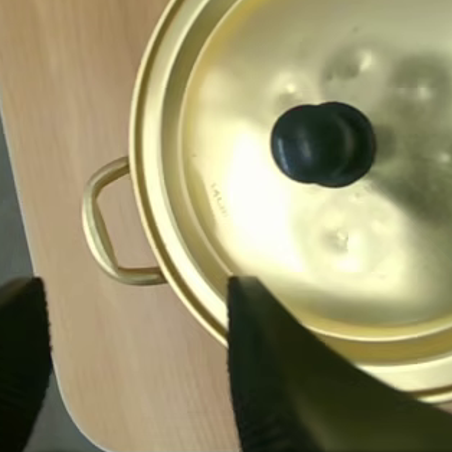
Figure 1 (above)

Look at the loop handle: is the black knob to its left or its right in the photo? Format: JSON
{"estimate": "right"}
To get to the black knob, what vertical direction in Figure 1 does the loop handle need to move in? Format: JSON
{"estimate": "up"}
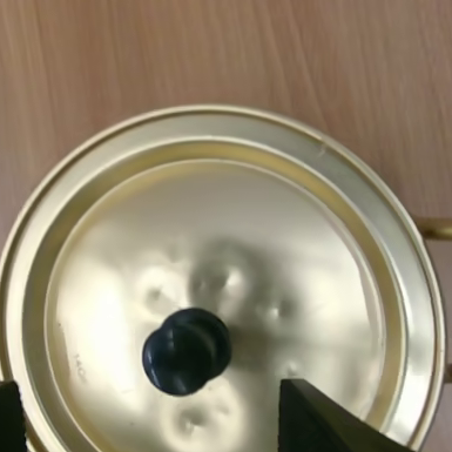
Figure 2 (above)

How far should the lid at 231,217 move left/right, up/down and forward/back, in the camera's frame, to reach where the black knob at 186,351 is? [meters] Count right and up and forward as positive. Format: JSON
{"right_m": -0.016, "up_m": -0.046, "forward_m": -0.027}
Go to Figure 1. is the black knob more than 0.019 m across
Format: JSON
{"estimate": true}
